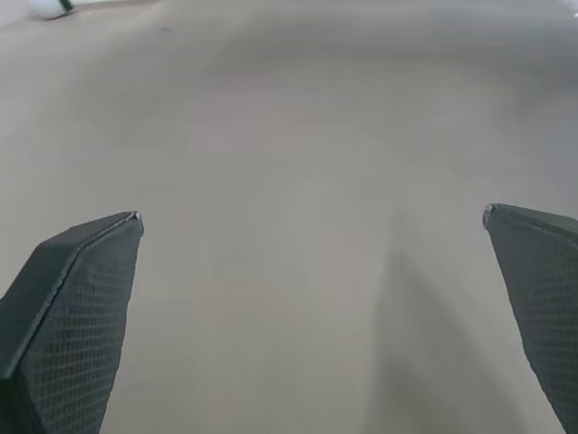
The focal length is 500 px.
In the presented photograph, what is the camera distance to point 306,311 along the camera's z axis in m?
0.121

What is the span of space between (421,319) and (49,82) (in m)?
0.223

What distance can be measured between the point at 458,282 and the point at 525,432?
0.040 meters

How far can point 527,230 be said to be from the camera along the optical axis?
8.7cm

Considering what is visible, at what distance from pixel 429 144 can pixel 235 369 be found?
116 millimetres

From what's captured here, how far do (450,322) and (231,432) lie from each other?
5.7cm

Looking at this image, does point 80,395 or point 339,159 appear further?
point 339,159

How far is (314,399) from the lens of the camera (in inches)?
4.03

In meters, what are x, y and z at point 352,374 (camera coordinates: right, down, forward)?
(0.014, 0.034, 0.108)

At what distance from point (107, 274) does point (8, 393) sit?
2.7 cm

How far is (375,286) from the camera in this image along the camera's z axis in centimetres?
12.8

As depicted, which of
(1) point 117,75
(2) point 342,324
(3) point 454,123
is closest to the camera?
(2) point 342,324

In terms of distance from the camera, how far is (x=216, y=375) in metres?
0.103

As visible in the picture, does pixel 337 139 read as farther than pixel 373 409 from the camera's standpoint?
Yes

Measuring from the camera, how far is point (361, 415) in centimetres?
10.0

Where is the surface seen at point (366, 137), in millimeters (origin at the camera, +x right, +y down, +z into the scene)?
(30, -30, 189)

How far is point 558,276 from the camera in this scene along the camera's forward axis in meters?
0.078

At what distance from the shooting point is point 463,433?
9.6 centimetres

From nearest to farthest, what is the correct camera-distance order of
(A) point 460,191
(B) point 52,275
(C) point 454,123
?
1. (B) point 52,275
2. (A) point 460,191
3. (C) point 454,123

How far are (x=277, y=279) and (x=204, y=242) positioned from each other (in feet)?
0.081

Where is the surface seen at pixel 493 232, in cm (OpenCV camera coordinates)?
(4.1, 0.3, 10.1)

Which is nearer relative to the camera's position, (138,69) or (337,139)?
(337,139)

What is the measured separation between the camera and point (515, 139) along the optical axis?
0.185m
